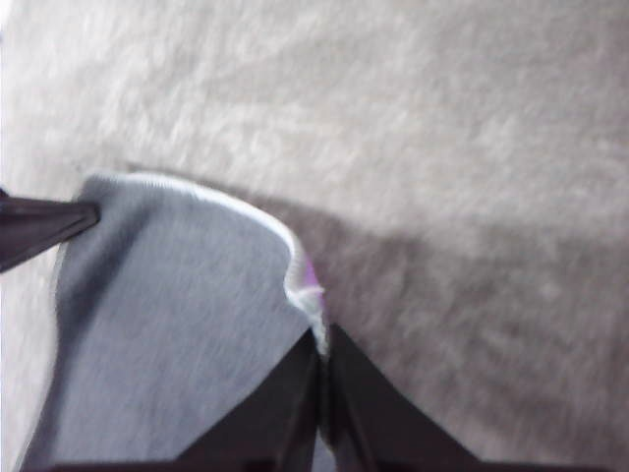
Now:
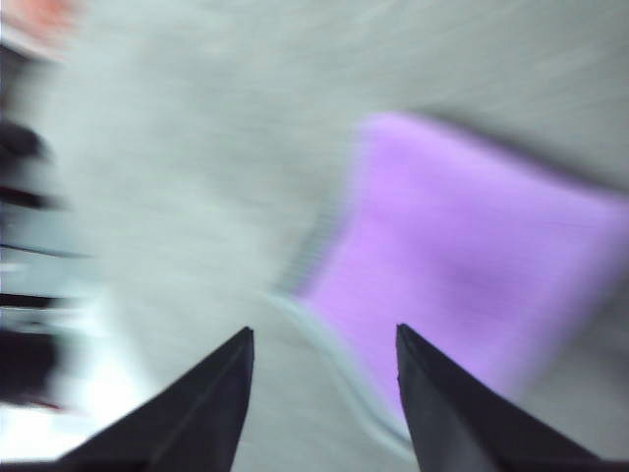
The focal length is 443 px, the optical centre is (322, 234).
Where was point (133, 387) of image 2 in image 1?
out of view
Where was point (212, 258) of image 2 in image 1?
out of view
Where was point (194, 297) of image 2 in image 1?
out of view
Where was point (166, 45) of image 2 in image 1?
out of view
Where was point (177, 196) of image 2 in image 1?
out of view
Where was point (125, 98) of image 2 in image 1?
out of view
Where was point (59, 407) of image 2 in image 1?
out of view
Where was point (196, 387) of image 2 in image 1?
on the gripper
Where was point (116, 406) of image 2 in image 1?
out of view
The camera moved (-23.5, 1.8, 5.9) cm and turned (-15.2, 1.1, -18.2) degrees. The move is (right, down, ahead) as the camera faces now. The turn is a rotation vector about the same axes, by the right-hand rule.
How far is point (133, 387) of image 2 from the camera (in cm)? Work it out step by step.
Match in image 1: out of view, so can't triangulate
Estimated depth ≈ 33.1 cm
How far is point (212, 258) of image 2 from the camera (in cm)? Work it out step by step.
Match in image 1: out of view, so can't triangulate
Estimated depth ≈ 30.7 cm
